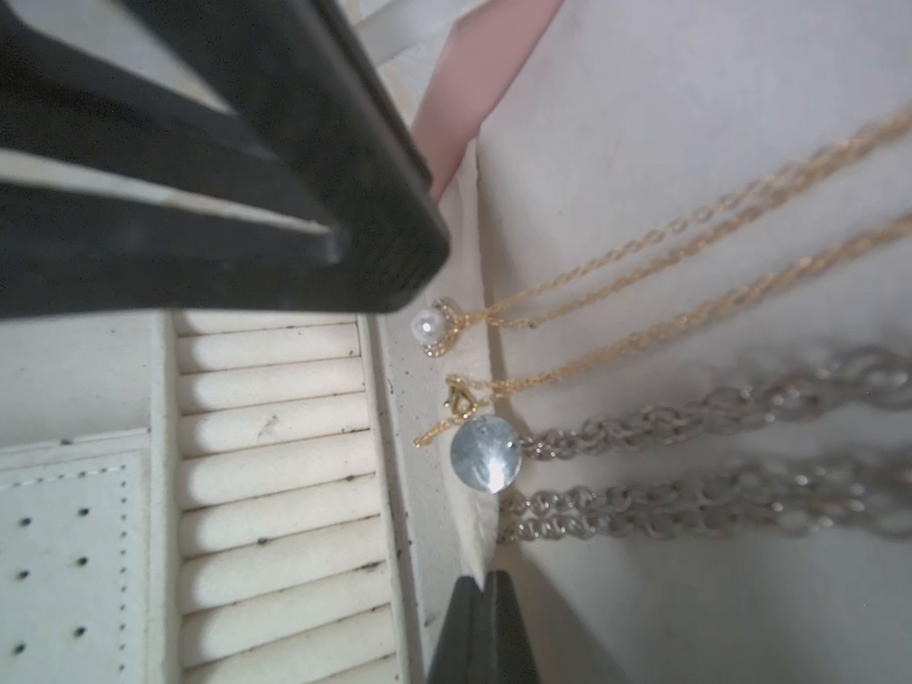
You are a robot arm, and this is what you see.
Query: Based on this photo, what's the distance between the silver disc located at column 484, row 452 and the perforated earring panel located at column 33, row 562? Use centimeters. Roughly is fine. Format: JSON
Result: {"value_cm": 20}
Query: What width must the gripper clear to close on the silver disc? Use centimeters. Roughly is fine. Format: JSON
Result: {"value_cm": 2}
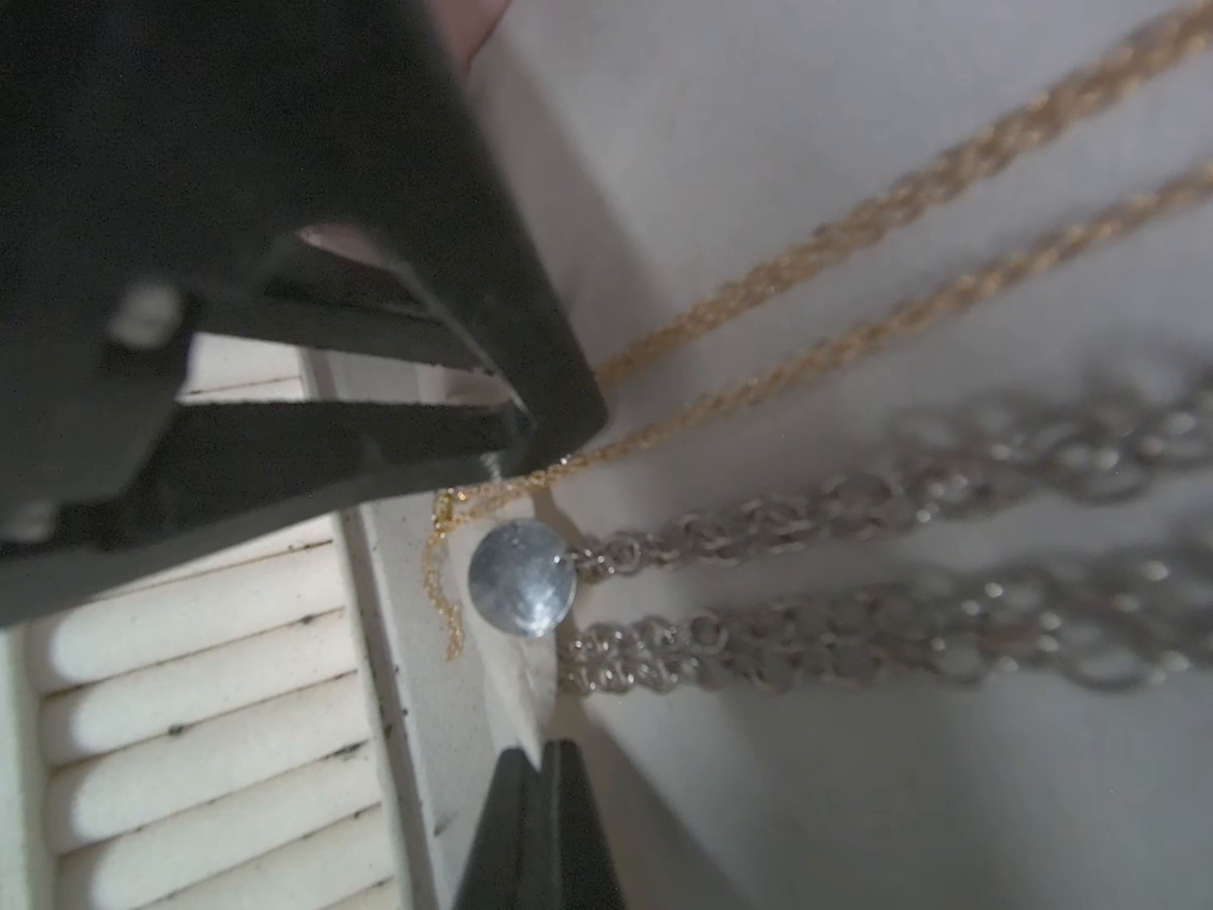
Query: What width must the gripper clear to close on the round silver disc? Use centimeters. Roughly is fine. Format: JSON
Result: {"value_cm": 2}
